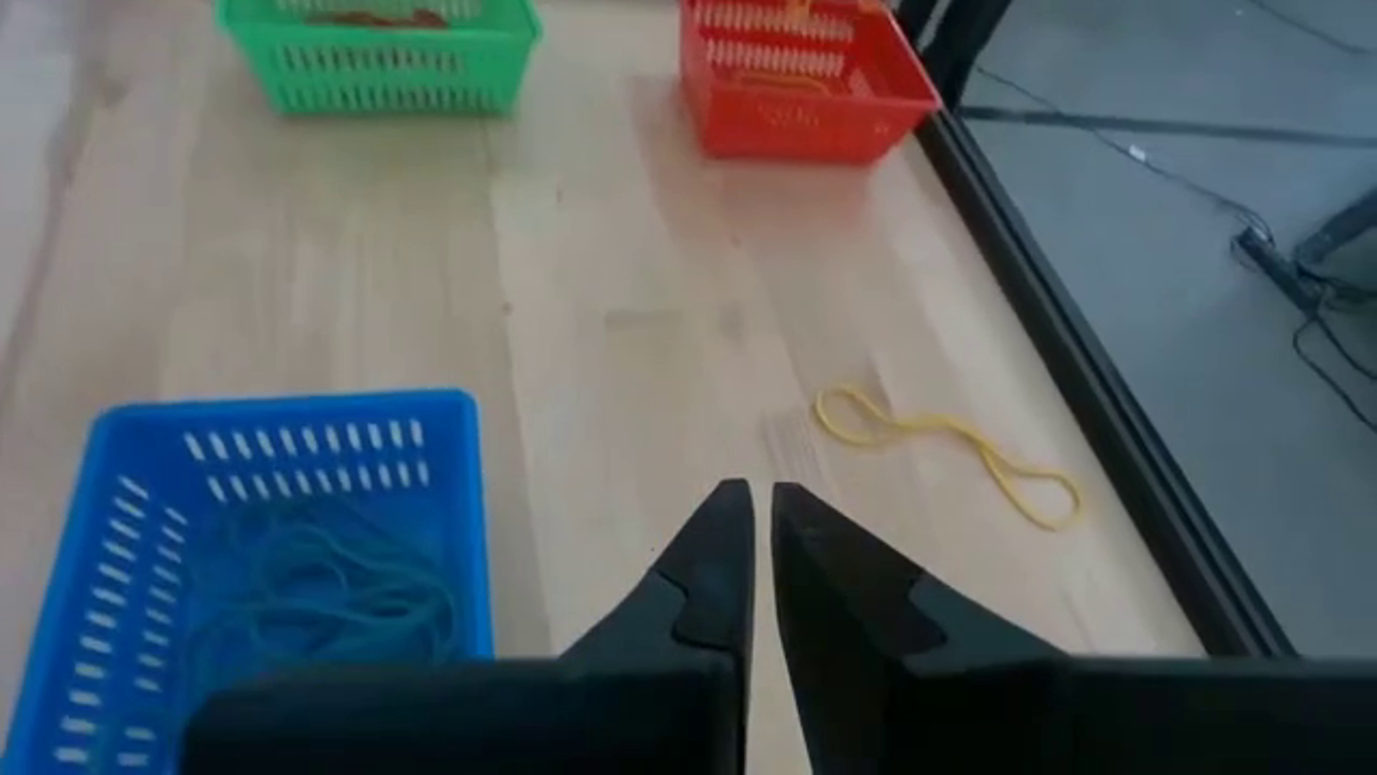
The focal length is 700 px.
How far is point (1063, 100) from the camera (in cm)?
237.3
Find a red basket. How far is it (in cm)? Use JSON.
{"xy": [814, 65], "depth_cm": 49.8}
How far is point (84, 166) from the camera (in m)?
0.32
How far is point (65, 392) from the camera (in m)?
0.27
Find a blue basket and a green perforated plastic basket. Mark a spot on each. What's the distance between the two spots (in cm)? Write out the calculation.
Blue basket: pixel (188, 461), depth ≈ 23.4 cm
Green perforated plastic basket: pixel (332, 67), depth ≈ 35.1 cm
Gap in the image plane ≈ 18.8 cm
Depth gap = 35.1 − 23.4 = 11.7 cm
Straight-line distance = √(gap in the image plane² + depth gap²) = √(18.8² + 11.7²) = 22.1 cm
